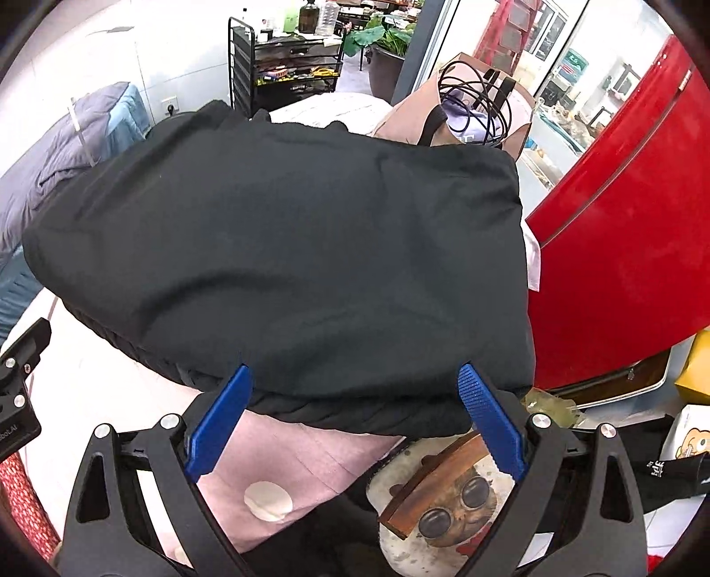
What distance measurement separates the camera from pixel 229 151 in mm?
313

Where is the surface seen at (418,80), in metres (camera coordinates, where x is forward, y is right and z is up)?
(1.488, 0.459, 1.480)

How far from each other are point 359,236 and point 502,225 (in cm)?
17.2

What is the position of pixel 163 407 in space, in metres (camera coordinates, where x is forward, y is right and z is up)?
(0.341, -0.316, -0.198)

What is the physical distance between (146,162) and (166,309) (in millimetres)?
259

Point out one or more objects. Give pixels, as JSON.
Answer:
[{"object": "brown paper bag", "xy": [448, 111]}, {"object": "red refrigerator", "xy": [621, 231]}]

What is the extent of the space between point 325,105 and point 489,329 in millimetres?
739

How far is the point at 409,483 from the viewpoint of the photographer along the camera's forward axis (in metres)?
0.360

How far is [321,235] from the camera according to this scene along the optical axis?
0.251m

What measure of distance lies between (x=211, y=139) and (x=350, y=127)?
39.9 cm

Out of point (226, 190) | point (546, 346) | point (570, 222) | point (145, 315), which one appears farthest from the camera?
point (546, 346)

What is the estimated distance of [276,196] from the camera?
0.267 m

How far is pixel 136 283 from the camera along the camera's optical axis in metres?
0.199

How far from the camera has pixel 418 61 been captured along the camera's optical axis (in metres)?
1.361

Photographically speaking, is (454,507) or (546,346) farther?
(546,346)

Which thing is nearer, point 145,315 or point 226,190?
point 145,315

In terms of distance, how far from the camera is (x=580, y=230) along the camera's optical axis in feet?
1.721

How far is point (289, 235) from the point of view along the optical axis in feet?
0.805
